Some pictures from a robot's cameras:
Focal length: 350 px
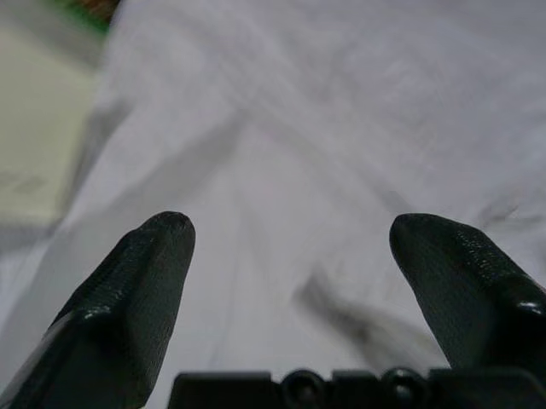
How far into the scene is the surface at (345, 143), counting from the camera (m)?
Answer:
About 0.423 m
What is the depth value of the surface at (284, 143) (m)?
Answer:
About 0.420 m
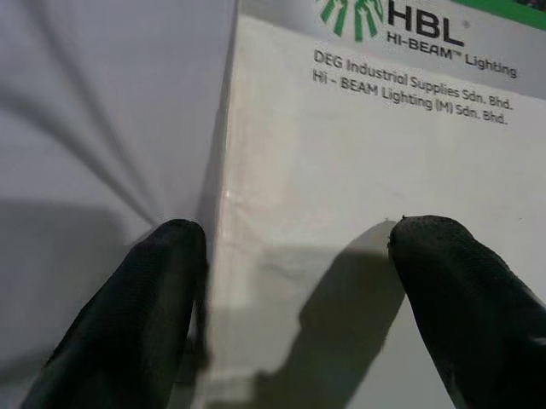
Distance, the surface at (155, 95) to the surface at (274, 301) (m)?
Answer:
About 0.068 m
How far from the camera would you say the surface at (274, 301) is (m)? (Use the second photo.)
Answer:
About 0.095 m
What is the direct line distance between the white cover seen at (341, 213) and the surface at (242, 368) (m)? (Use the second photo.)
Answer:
About 0.051 m
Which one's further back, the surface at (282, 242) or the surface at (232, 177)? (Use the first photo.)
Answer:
The surface at (232, 177)
